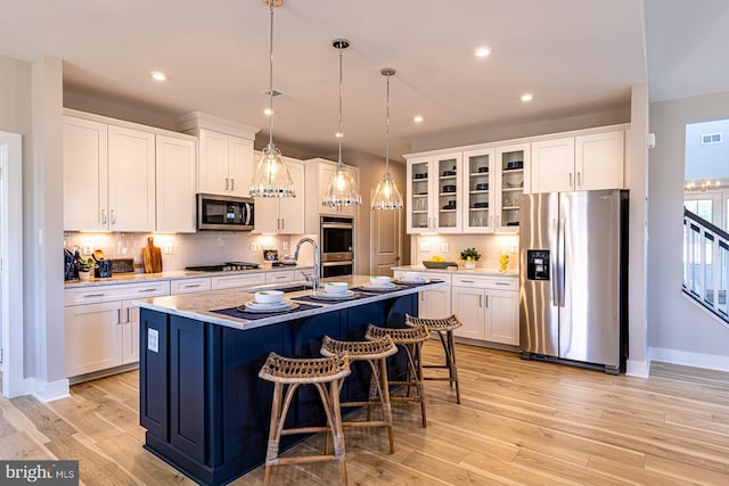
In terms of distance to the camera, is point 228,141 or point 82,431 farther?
point 228,141

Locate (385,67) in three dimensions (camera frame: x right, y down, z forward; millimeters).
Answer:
(174, -1449, 3377)

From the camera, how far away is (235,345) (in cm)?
222

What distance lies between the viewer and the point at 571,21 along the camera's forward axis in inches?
104

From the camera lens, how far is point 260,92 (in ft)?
13.0

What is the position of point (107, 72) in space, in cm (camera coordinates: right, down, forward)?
(-221, -147, 351)

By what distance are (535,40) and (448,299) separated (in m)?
3.05

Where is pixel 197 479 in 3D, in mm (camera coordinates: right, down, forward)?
(-884, 1255, 2166)

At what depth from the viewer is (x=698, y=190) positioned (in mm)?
8336

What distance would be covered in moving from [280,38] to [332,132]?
2.57 meters

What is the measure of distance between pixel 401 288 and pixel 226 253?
9.82 ft

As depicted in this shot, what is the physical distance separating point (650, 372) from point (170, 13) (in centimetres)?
505

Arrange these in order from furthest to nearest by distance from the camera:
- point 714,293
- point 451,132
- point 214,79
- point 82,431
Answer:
1. point 451,132
2. point 714,293
3. point 214,79
4. point 82,431

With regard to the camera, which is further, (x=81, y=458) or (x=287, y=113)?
(x=287, y=113)

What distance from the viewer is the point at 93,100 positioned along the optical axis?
4184 millimetres

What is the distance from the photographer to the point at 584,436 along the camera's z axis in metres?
2.67

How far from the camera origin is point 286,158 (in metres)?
5.78

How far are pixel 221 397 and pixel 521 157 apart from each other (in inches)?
166

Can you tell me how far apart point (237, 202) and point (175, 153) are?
34.0 inches

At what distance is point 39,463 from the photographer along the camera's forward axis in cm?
234

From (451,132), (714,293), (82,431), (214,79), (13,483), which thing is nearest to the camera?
(13,483)

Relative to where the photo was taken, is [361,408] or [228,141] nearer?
[361,408]

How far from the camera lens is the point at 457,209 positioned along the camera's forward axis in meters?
5.35
